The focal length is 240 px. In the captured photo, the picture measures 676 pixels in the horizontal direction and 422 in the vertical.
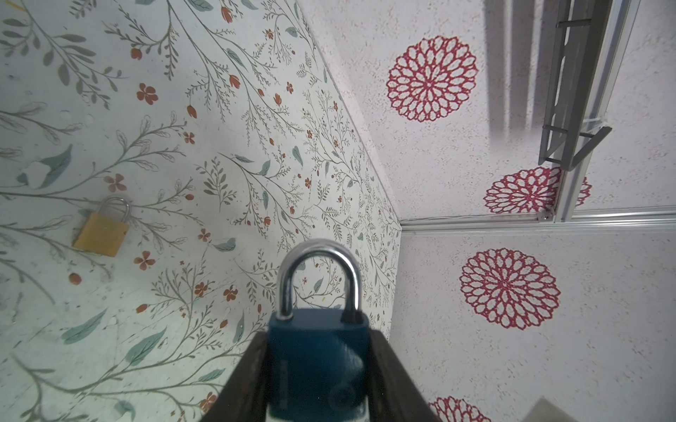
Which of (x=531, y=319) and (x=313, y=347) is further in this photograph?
(x=531, y=319)

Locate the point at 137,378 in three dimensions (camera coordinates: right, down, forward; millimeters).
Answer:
(-145, 128, 190)

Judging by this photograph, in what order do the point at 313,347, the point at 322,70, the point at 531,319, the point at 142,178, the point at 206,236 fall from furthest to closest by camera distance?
1. the point at 531,319
2. the point at 322,70
3. the point at 206,236
4. the point at 142,178
5. the point at 313,347

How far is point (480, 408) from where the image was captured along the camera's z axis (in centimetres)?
53.2

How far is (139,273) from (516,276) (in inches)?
31.84

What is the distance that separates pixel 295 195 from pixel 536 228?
2.317 feet

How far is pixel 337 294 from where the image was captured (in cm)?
44.5

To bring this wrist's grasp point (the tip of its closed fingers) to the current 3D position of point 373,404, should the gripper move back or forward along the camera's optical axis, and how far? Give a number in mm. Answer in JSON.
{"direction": "back", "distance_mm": 20}

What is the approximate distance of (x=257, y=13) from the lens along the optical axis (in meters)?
0.328

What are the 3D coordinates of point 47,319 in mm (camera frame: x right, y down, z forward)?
(-176, 68, 153)

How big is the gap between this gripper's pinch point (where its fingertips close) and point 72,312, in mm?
183

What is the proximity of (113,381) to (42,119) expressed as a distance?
18.3 centimetres

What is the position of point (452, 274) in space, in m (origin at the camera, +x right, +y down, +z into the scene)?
(0.407, 0.185, 0.710)

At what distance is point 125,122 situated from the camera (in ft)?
0.640

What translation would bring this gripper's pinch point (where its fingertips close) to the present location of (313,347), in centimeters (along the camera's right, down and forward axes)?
(-0.1, -0.4, -0.9)

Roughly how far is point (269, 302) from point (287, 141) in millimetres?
218

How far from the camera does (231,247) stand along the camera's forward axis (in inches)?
10.57

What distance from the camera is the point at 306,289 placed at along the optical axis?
371 millimetres

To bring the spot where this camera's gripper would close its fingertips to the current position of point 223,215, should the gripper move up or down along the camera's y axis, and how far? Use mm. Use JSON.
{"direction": "up", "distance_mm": 44}

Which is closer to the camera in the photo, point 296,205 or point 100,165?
point 100,165

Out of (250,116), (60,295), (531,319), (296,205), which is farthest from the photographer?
(531,319)

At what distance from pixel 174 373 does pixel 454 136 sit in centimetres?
65.3

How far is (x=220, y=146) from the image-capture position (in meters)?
0.266

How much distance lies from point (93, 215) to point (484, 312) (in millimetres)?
790

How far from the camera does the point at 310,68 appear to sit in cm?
42.8

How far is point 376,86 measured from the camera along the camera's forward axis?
1.750 feet

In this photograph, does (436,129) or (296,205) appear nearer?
(296,205)
